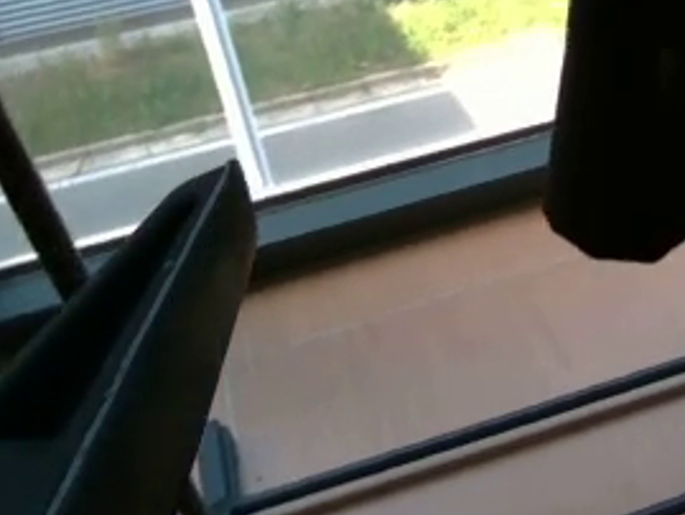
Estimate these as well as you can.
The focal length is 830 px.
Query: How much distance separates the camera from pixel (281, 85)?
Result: 112.6 centimeters.
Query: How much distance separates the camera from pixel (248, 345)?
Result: 112.1 centimeters.
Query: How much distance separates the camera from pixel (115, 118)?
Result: 111.9 centimeters.
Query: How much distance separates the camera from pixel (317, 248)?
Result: 117.1 centimeters.
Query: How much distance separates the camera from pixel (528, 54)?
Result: 114.3 centimeters.
